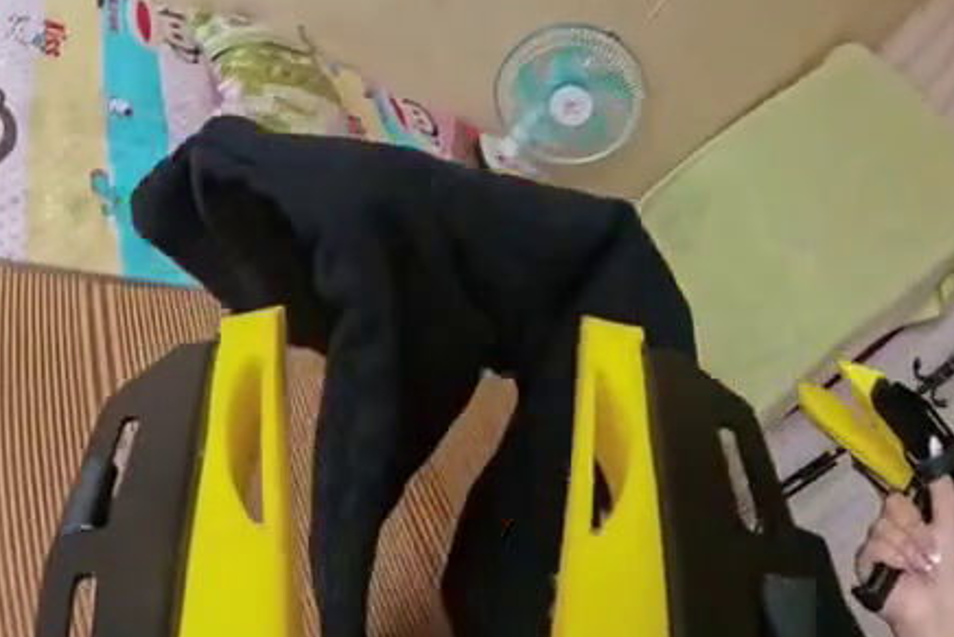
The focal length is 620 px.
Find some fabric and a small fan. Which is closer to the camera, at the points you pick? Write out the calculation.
Fabric: pixel (843, 211), depth ≈ 171.3 cm
Small fan: pixel (565, 93), depth ≈ 124.7 cm
Compare the depths: 124.7 < 171.3
Closer to the camera: small fan
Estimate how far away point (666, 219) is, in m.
2.087
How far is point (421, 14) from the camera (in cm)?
123.7
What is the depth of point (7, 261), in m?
0.505
